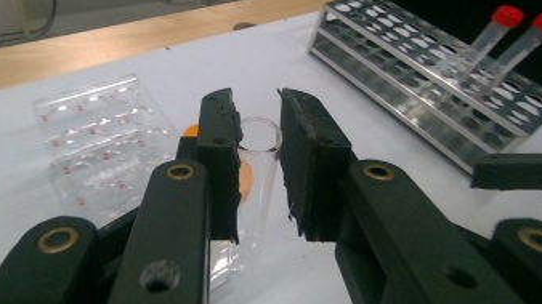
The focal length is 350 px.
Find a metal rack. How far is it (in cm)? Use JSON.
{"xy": [462, 132], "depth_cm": 33.7}
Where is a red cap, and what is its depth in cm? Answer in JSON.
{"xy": [507, 15], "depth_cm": 31.8}
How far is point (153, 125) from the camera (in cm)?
24.8
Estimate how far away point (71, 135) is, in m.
0.23
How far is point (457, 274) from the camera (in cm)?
5.0
